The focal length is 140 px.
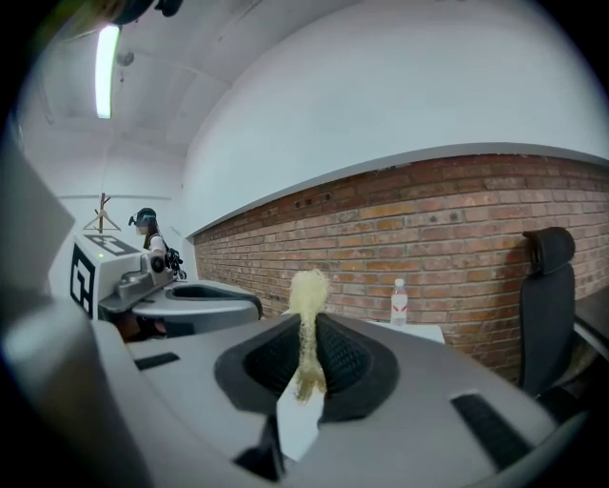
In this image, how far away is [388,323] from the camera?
55.7cm

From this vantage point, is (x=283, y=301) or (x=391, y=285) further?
(x=283, y=301)

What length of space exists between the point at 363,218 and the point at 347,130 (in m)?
0.370

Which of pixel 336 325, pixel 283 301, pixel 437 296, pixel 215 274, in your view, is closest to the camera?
pixel 336 325

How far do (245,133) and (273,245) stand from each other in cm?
83.0

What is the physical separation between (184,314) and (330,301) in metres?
0.722

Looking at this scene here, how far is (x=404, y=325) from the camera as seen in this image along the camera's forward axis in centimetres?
51.4

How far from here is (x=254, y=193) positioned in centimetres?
79.0

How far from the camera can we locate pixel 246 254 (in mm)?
1120

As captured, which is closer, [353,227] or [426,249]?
[426,249]

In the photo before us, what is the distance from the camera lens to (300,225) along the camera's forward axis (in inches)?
31.46

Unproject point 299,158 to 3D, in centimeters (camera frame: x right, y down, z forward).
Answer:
(-4.9, -38.6, 59.9)

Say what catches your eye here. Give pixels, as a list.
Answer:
- sponge [306, 291]

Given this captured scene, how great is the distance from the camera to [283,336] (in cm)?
7.7

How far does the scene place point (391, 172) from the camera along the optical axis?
0.519m

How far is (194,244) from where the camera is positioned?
2.066 metres

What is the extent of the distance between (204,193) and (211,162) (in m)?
0.338

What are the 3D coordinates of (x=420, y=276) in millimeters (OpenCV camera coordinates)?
(441, 133, 490)
